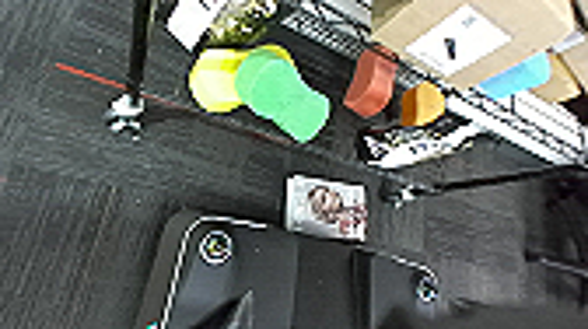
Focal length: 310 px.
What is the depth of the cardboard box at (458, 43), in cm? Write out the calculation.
Actual size: about 18.6 cm
Opposite edges: (379, 43), (554, 43)
Size in pixels = 554 - 379 = 175 px
Depth = focal length * actual size / size in pixels = 310 * 18.6 / 175 = 32.9 cm
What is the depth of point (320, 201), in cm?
95.6
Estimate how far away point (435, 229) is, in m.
1.250
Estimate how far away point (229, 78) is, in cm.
61.4
